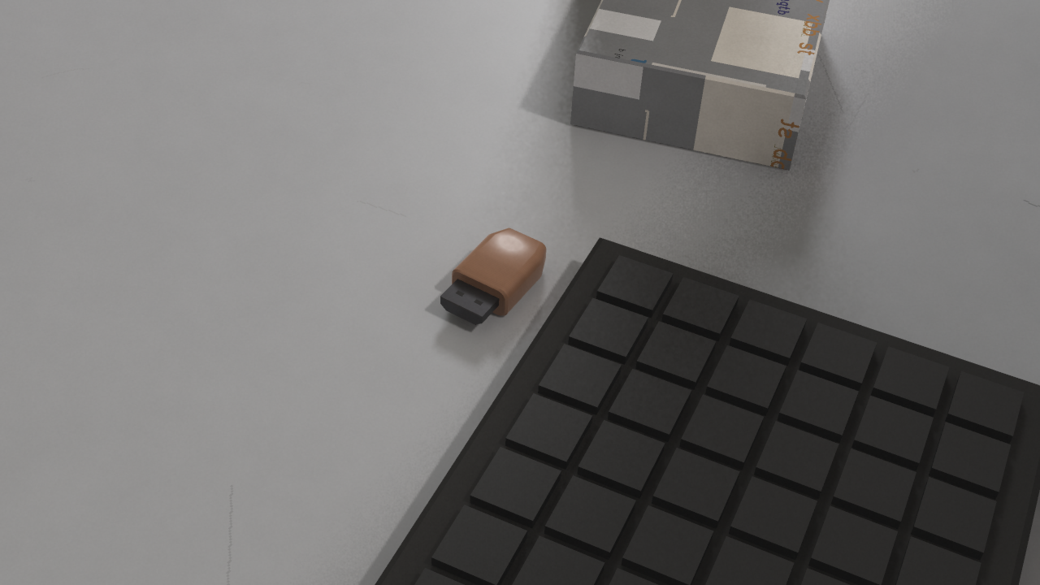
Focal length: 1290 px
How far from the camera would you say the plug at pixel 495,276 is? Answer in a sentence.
The estimated depth of the plug at pixel 495,276 from the camera is 0.361m.
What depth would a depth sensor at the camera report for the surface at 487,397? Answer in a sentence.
The camera sees the surface at 487,397 at a depth of 0.343m.
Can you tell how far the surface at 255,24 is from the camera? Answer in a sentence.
The camera is separated from the surface at 255,24 by 0.465m.
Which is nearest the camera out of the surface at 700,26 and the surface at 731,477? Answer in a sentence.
Measured from the camera, the closer of the surface at 700,26 and the surface at 731,477 is the surface at 731,477.
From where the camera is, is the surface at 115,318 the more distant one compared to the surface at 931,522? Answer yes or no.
Yes
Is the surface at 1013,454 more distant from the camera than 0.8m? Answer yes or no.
No
